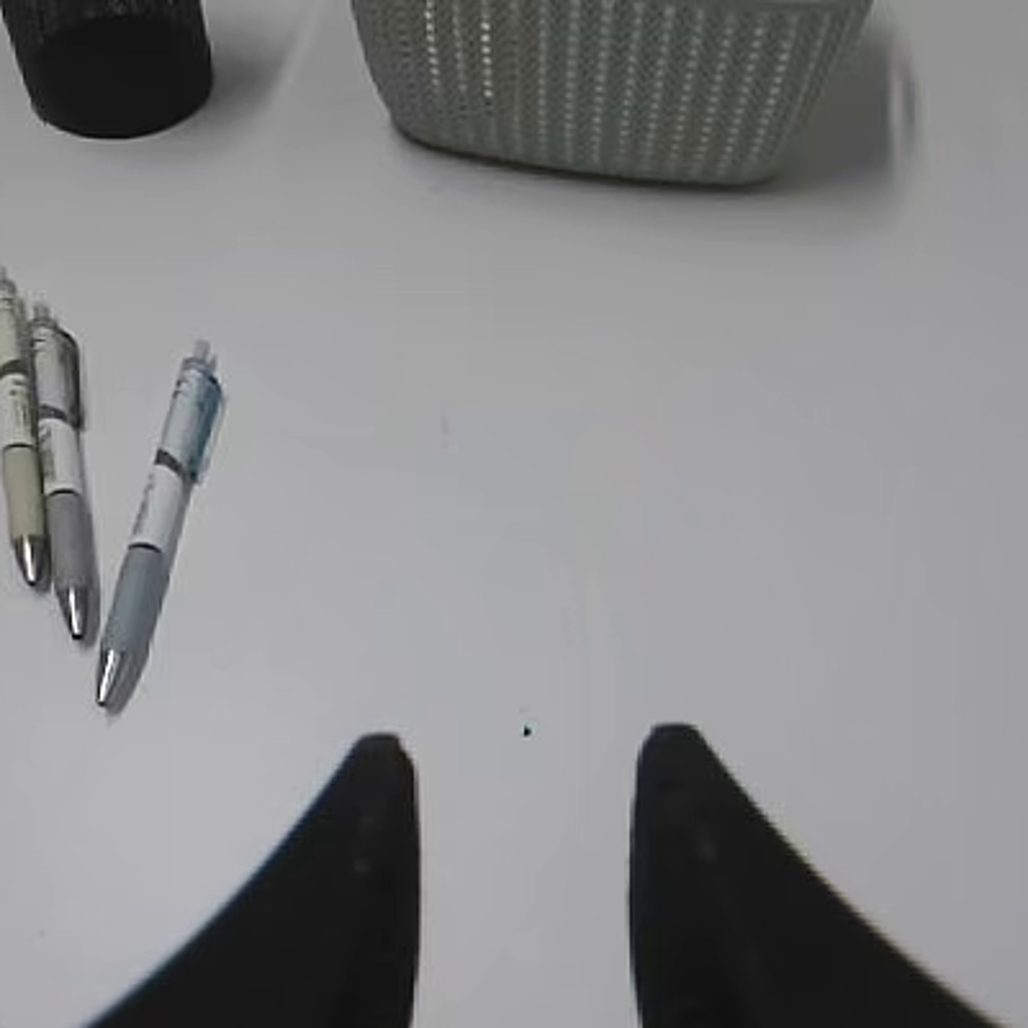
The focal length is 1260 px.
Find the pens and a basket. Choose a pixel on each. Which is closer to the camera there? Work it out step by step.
Pens: at (158, 515), depth ≈ 39.1 cm
Basket: at (605, 78), depth ≈ 45.7 cm
Compare the depths: 39.1 < 45.7
Closer to the camera: pens
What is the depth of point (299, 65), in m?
0.535
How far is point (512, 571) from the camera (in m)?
0.390
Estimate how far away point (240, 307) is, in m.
0.452
